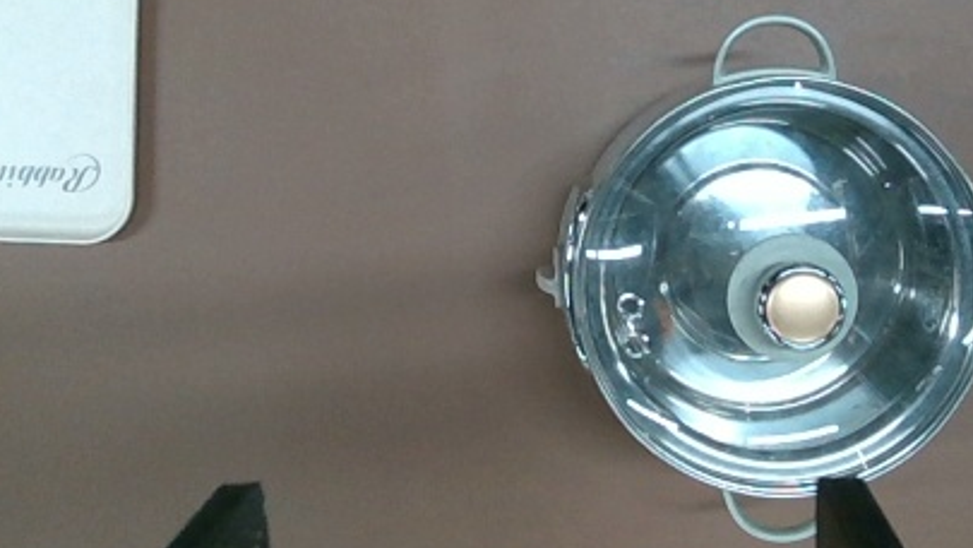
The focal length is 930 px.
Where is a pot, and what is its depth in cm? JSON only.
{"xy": [772, 284], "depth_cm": 47.2}
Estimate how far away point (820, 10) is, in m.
0.650
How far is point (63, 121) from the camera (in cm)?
65.2
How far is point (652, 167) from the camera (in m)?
0.562
